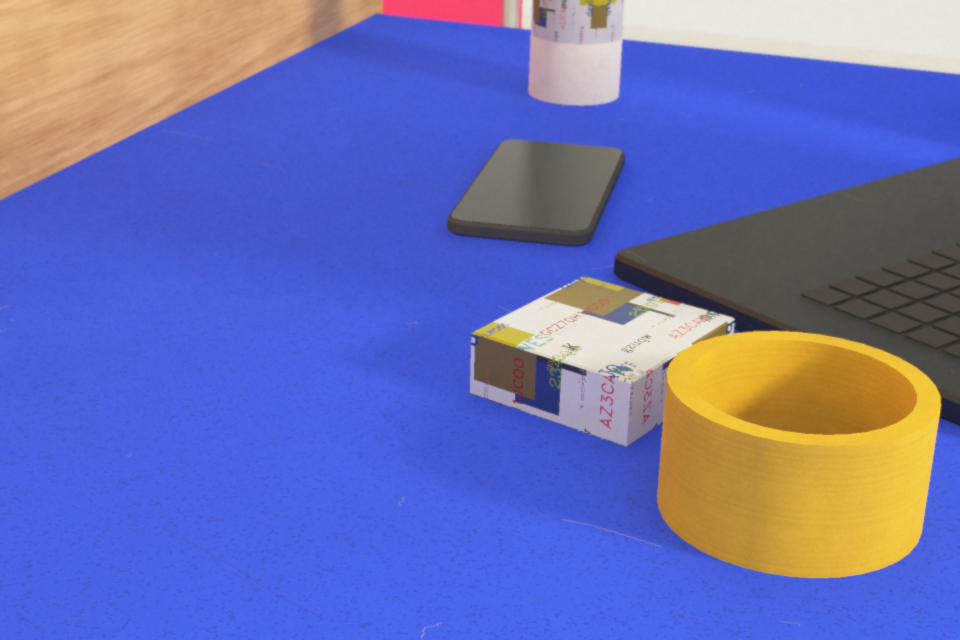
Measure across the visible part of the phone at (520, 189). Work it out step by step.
Actual size ≈ 7.4 cm
Edges: (470, 185), (609, 198)
Size in the image = √((609 − 470)² + (198 − 185)²) = 140 px
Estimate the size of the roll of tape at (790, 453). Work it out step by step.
Actual size ≈ 8.9 cm
Edges: (662, 435), (930, 473)
Size in the image = √((930 − 662)² + (473 − 435)²) = 271 px
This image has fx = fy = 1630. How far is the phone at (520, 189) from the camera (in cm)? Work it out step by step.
Distance from the camera = focal length × actual size / size in the image = 1630 × 7.4 / 140 = 86.2 cm
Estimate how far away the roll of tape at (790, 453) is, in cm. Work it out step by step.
Distance from the camera = focal length × actual size / size in the image = 1630 × 8.9 / 271 = 53.5 cm
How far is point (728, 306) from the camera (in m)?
0.71
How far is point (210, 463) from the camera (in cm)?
58.9
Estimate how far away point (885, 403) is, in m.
0.57
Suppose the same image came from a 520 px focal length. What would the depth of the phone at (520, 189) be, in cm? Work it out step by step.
Distance from the camera = focal length × actual size / size in the image = 520 × 7.4 / 140 = 27.5 cm
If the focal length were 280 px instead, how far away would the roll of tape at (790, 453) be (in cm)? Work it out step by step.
Distance from the camera = focal length × actual size / size in the image = 280 × 8.9 / 271 = 9.2 cm
